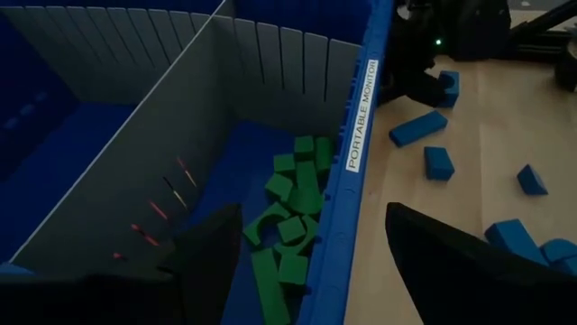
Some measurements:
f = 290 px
After swapping the small green block at column 293, row 269 with the blue rectangular block at column 413, row 130, is the blue rectangular block at column 413, row 130 on the left or right side of the small green block at column 293, row 269, as seen by the camera?
=> left
Suppose the small green block at column 293, row 269 is centered in the frame; which way should the camera turn to center the blue rectangular block at column 413, row 130 instead, left or right?
=> right
Suppose the blue rectangular block at column 413, row 130 and the small green block at column 293, row 269 traded spots. Would the blue rectangular block at column 413, row 130 then be farther from the camera than the small green block at column 293, row 269?
=> no
Towing the small green block at column 293, row 269 and the blue rectangular block at column 413, row 130 away from the lens together, is the small green block at column 293, row 269 the trailing one?
=> yes
In a coordinate system for this image where y increases upward, would the narrow green block at column 275, row 213 get a lower y value than the small green block at column 293, row 269?
=> no
